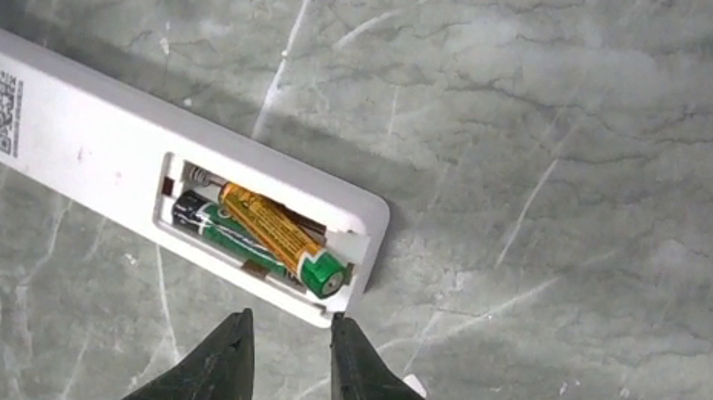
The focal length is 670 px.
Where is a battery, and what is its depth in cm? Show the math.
Position in the image: (310, 262)
Endpoints: (226, 184), (340, 289)
Apparent size = √((340 - 226)² + (289 - 184)²) = 155 px
Actual size ≈ 4.2 cm
Depth = focal length · actual size / apparent size = 670 · 4.2 / 155 = 18.2 cm
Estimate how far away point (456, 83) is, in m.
0.166
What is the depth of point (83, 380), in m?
0.261
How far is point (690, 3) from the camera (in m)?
0.140
